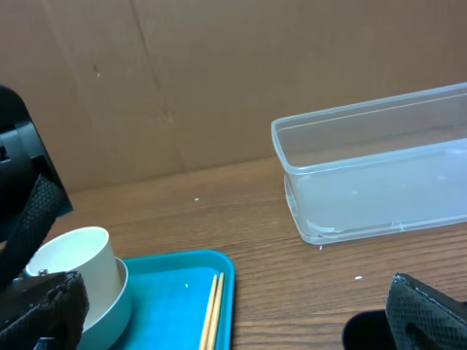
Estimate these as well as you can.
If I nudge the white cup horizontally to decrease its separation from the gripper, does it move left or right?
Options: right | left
right
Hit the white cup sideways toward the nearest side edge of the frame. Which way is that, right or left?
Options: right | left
left
